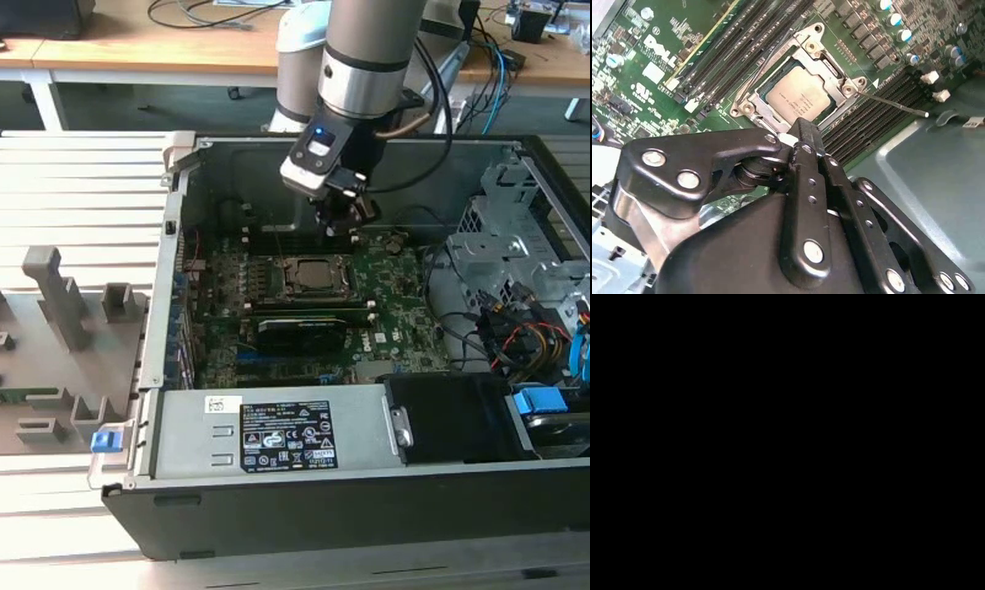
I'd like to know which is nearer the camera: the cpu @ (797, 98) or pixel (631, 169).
pixel (631, 169)
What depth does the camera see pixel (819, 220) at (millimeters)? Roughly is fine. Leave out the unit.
74
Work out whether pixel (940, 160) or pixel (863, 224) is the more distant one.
pixel (940, 160)
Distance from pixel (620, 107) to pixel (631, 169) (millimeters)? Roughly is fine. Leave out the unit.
174
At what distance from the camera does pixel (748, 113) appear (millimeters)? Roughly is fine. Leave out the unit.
207
